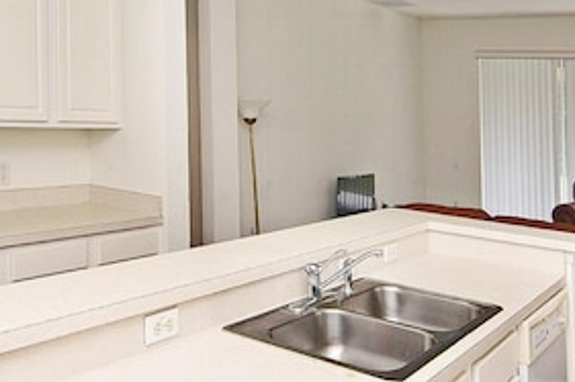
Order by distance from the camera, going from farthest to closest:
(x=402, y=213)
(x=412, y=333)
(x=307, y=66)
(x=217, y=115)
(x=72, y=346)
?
(x=307, y=66)
(x=217, y=115)
(x=402, y=213)
(x=412, y=333)
(x=72, y=346)

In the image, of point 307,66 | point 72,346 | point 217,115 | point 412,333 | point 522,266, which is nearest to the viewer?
point 72,346

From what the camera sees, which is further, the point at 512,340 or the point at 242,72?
the point at 242,72

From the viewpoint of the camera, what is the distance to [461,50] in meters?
7.69

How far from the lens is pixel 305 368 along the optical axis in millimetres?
1473

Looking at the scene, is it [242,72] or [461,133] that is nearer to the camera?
[242,72]

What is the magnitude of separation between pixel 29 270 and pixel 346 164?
393 cm

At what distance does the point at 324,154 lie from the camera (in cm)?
596

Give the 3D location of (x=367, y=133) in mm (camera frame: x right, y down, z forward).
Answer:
(858, -625, 6678)

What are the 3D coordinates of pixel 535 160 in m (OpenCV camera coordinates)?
(2.93, -0.38, 7.35)

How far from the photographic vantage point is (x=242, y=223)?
4.98 m

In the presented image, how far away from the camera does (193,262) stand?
190 cm

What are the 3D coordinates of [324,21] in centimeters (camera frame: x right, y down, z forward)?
(35, -163, 590)

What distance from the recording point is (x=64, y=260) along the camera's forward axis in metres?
2.97

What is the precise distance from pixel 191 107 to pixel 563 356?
2954mm

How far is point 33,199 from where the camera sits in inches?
138

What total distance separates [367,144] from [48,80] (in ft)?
13.2

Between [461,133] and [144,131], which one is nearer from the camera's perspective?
[144,131]

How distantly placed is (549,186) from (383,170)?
1991 millimetres

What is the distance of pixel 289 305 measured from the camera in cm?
195

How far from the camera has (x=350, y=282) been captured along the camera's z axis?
2.11 meters

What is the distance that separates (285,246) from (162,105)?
1.56 m

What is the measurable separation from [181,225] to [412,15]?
5.02m
